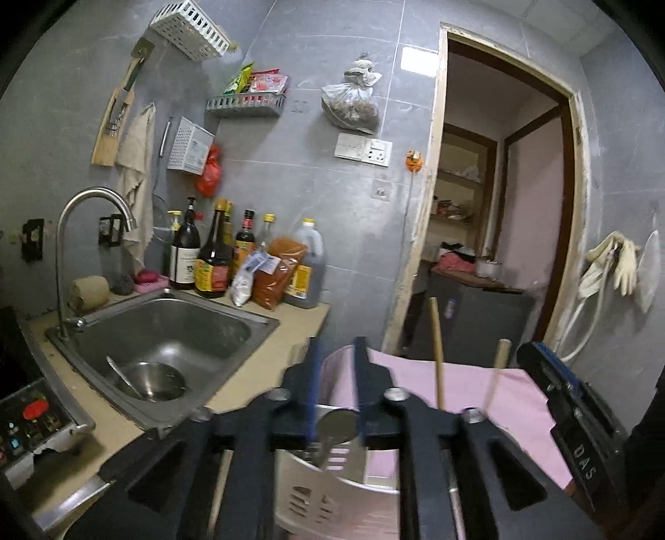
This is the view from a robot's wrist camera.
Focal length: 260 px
- depth to the spot at pixel <433, 245>: 198.5 cm
- the spot at pixel <490, 459> depth (from camera): 4.6 cm
- measured distance the spot at pixel <169, 185> to the spot at pixel <294, 167>: 40.0 cm
- the spot at pixel <169, 185> depth: 61.3 cm
- depth at the spot at pixel <430, 317>: 144.7 cm
- farther object (the spot at pixel <294, 167> | the spot at pixel <146, 331>): the spot at pixel <294, 167>
